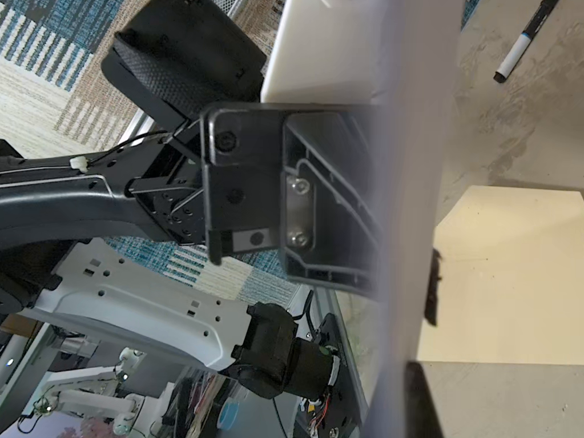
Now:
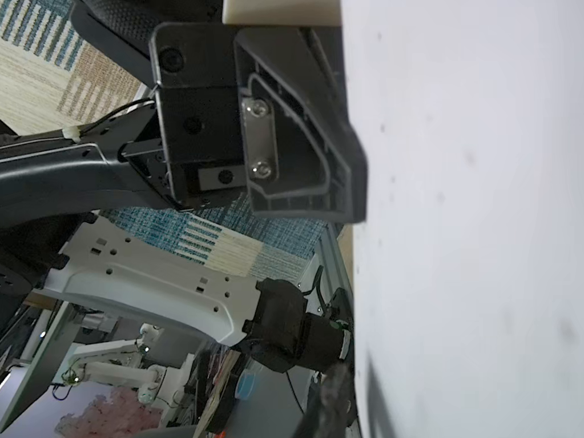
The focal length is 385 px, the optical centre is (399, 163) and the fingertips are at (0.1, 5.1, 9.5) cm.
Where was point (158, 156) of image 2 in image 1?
[165, 196]
